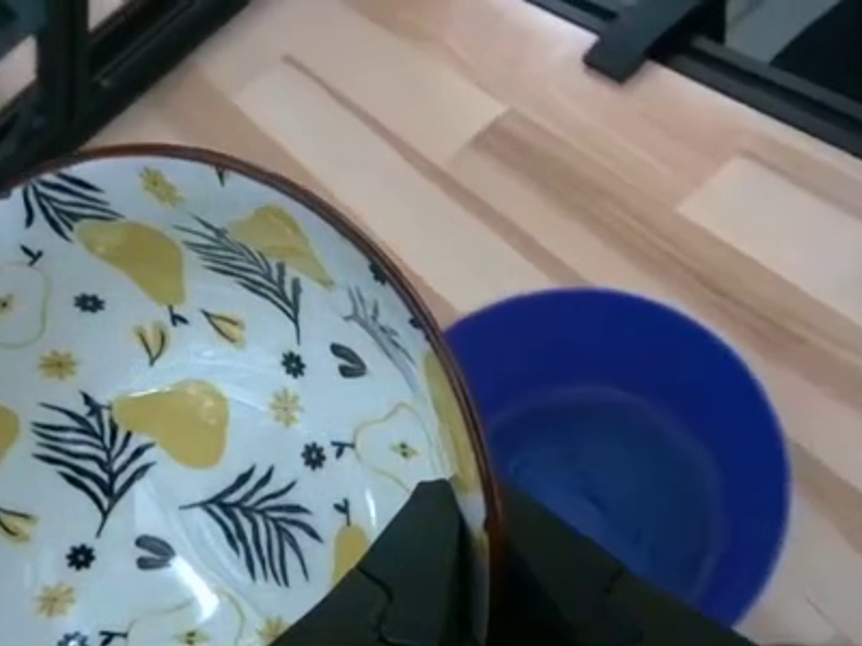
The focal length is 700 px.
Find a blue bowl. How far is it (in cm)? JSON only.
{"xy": [621, 399], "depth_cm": 23.9}
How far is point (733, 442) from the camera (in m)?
0.202
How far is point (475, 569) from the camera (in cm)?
9.1
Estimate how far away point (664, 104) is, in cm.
29.5
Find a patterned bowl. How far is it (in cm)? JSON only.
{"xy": [160, 412], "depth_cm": 14.6}
